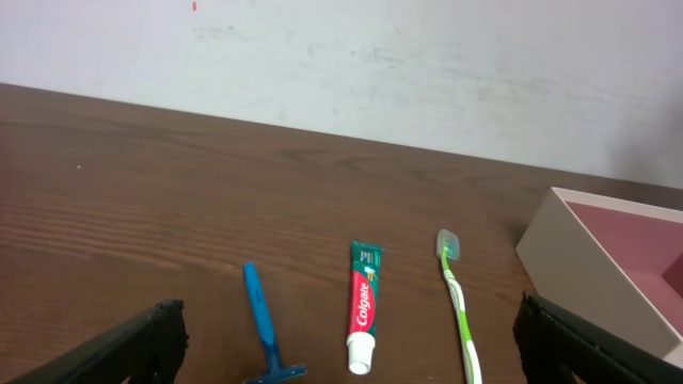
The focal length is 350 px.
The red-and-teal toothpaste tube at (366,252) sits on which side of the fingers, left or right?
Right, judging by the image.

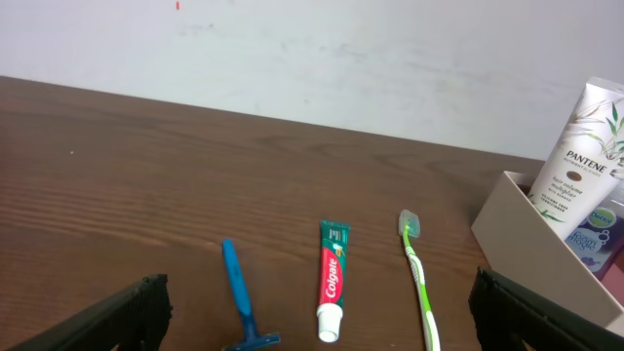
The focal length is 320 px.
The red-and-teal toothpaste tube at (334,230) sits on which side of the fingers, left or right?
Right, judging by the image.

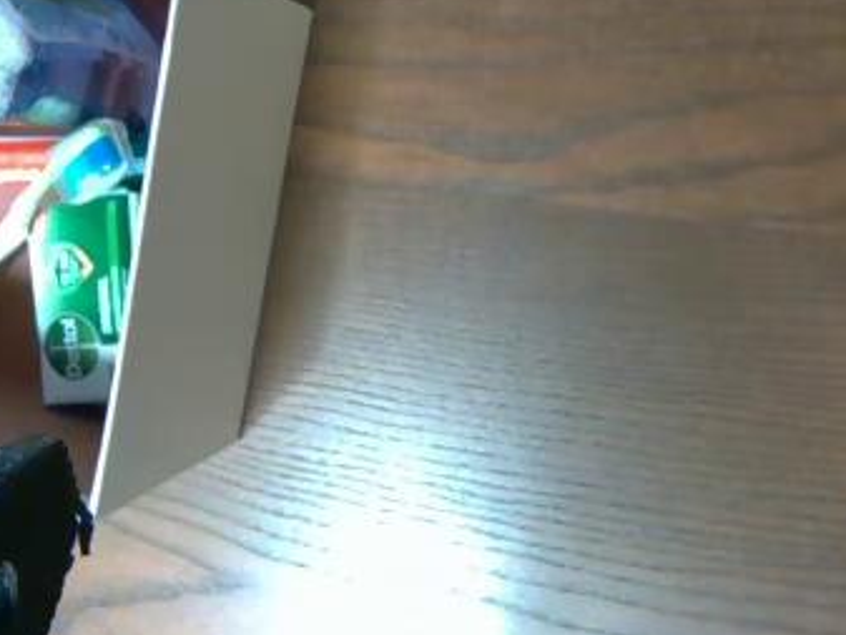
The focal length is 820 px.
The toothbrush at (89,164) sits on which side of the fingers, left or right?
Left, judging by the image.

